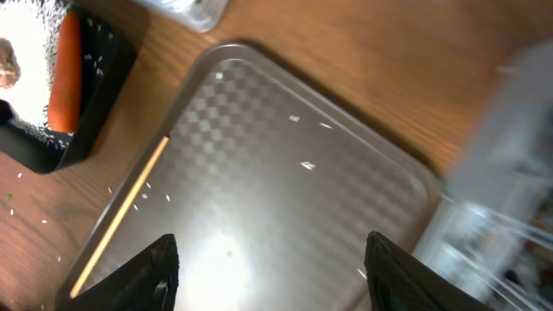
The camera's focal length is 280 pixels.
1. Picture-wise, does getting the brown tray at (271, 181) to the orange carrot require moving it down or up?
up
2. In this image, should the gripper shift left or right to widen the gap between itself and the black tray at (45, 158)?
right
3. Direction in the image for moving the orange carrot to the black tray at (45, 158)? Answer up or down.
down
4. which direction does the black tray at (45, 158) need to be dragged to reach the brown tray at (271, 181), right or left?
right
5. Suppose the gripper extends 42 centimetres forward. Do the fingertips end up short of the point level with the brown tray at (271, 181)? Yes or no?
no
6. Across the image, toward the orange carrot, which way does the brown tray at (271, 181) need to go? Left or right?
left
